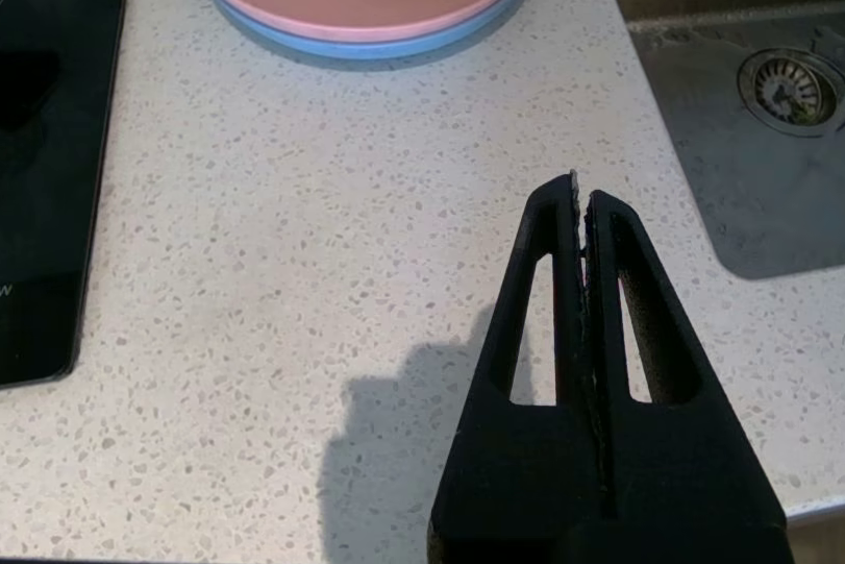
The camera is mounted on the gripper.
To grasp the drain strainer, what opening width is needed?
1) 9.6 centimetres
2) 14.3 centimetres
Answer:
1
